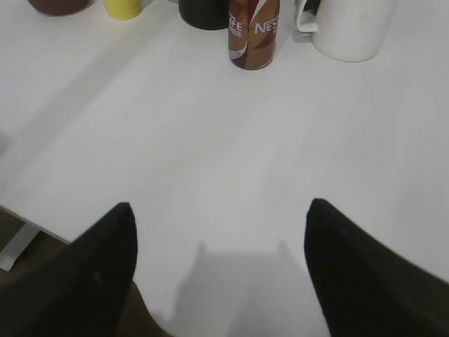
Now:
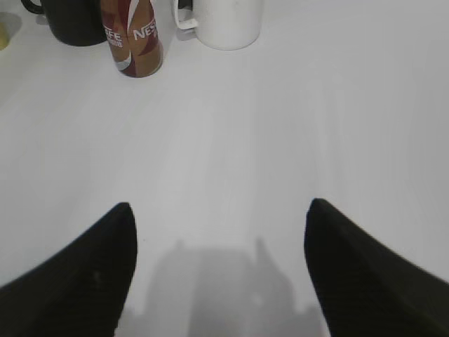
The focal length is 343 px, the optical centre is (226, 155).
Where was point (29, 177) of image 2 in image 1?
[130, 136]
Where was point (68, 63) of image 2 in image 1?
[186, 42]
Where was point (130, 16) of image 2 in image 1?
[257, 9]
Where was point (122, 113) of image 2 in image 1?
[223, 99]
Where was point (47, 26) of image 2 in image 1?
[176, 4]
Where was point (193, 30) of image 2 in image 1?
[311, 34]
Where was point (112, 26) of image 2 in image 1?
[237, 15]
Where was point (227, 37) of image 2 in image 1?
[344, 48]
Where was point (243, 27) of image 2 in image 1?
[364, 41]
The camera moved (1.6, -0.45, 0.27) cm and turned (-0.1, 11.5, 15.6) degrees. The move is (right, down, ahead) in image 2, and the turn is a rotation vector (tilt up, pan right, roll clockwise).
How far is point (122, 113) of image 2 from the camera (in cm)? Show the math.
Same point in image 1: (223, 99)
Lens distortion: small
Corrected for the turn = (223, 99) rotated by (0.1, -11.5, -15.6) degrees = (138, 109)
Parallax in x = 138 − 122 = 16 px
Pixels from centre = 138 − 226 = -88 px
Depth = (focal length × move right − pixels from centre × move ahead) ÷ parallax = (343 × 1.6 − (-88) × 0.27) ÷ 16 = (548.8 − (-23.76)) ÷ 16 = 572.56 ÷ 16 = 35.8 cm
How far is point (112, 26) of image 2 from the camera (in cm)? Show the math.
Same point in image 1: (237, 15)
Lens distortion: small
Corrected for the turn = (237, 15) rotated by (0.1, -11.5, -15.6) degrees = (129, 23)
Parallax in x = 129 − 112 = 17 px
Pixels from centre = 129 − 226 = -97 px
Depth = (focal length × move right − pixels from centre × move ahead) ÷ parallax = (343 × 1.6 − (-97) × 0.27) ÷ 17 = (548.8 − (-26.19)) ÷ 17 = 574.99 ÷ 17 = 33.8 cm
